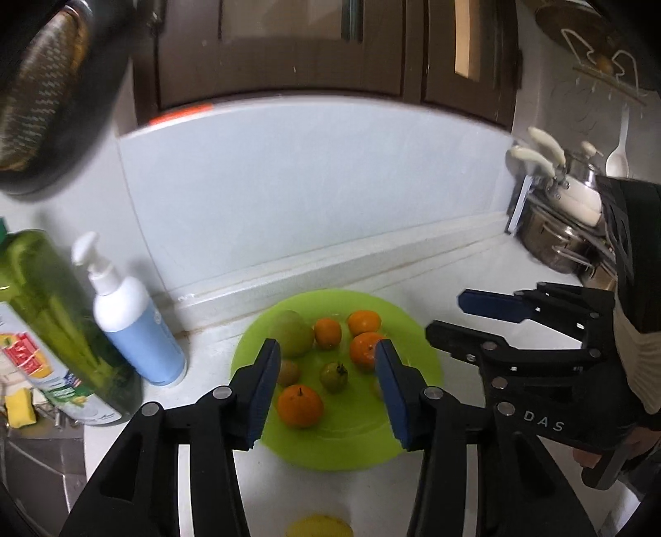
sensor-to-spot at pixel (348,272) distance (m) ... 0.36
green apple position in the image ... (291,333)
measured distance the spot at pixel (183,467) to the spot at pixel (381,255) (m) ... 0.37
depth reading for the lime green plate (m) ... 0.19
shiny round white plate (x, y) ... Shiny round white plate not visible.
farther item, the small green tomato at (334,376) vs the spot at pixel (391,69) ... spot at pixel (391,69)
